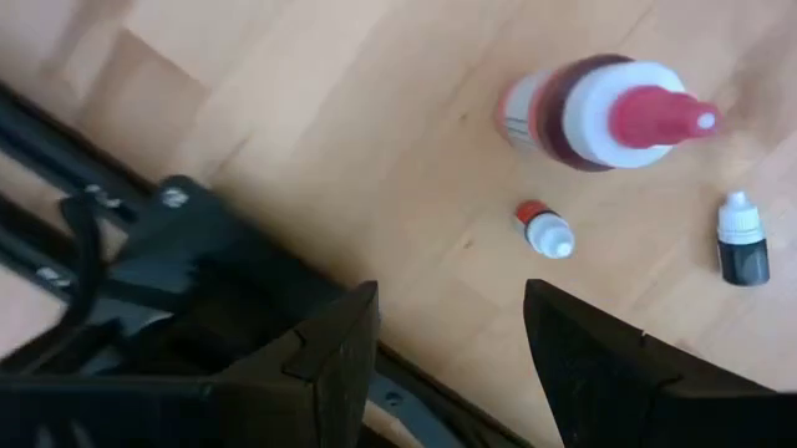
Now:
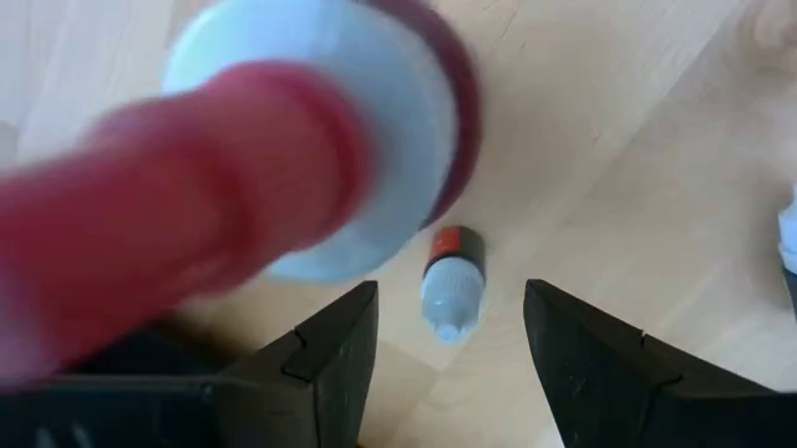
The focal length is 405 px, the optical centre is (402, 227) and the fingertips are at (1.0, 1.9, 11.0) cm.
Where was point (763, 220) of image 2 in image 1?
[711, 212]
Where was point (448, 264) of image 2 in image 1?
[546, 216]
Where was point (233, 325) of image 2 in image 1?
[349, 264]
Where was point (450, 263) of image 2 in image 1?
[547, 215]
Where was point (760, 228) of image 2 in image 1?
[708, 217]
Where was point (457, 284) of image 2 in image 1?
[556, 228]
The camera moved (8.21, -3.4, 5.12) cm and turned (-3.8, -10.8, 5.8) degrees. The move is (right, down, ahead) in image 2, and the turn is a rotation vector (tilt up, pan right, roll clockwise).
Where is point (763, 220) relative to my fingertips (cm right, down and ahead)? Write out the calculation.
Match in image 1: (711, 212)
Lens distortion: small
Corrected for the turn = (711, 212) rotated by (3.8, 10.8, -5.8) degrees = (852, 138)
Disparity in x = 852 - 763 = 89 px
Pixels from centre = 852 - 402 = 450 px
Depth = (focal length · move right - pixels from centre · move ahead) / disparity = (405 · 8.21 - 450 · 5.12) / 89 = (3325.05 - 2304) / 89 = 1021.05 / 89 = 11.5 cm
Right of the camera ≈ 10.4 cm
Down from the camera ≈ -0.2 cm
From the fingertips = (right, down, depth) - fingertips = (10.4, -0.2, 11.5) - (1.0, 1.9, 11.0) = (9.4, -2.1, 0.5) cm
Between the fingers? no
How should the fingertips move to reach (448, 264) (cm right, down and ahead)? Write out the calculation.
Match in image 1: (546, 216)
Lens distortion: small
Corrected for the turn = (546, 216) rotated by (3.8, 10.8, -5.8) degrees = (637, 167)
Disparity in x = 637 - 448 = 189 px
Pixels from centre = 637 - 402 = 235 px
Depth = (focal length · move right - pixels from centre · move ahead) / disparity = (405 · 8.21 - 235 · 5.12) / 189 = (3325.05 - 1203.2) / 189 = 2121.85 / 189 = 11.2 cm
Right of the camera = (x - centre x) · depth / focal length = (448 - 402) · 11.2 / 405 = 1.3 cm
Down from the camera = (y - centre y) · depth / focal length = (264 - 227) · 11.2 / 405 = 1.0 cm
From the fingertips = (right, down, depth) - fingertips = (1.3, 1.0, 11.2) - (1.0, 1.9, 11.0) = (0.3, -0.9, 0.2) cm
Between the fingers? maybe
